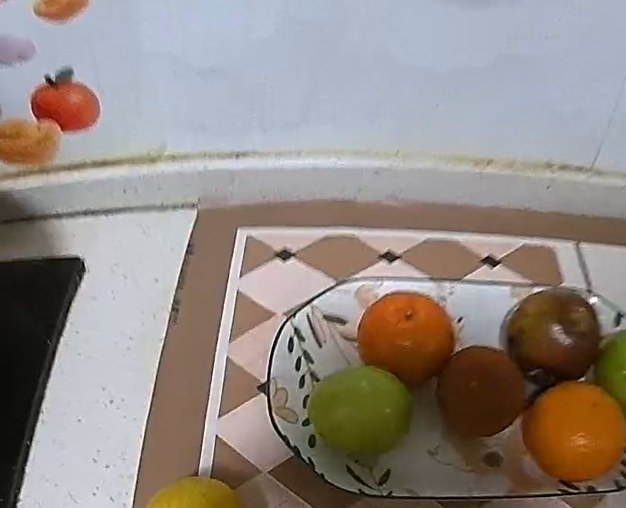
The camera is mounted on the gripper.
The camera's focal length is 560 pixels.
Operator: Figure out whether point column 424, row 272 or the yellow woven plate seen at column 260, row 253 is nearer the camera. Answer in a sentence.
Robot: I can't see the yellow woven plate here.
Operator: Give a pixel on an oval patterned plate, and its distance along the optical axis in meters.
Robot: column 294, row 376, 0.35 m
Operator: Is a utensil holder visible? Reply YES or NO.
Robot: NO.
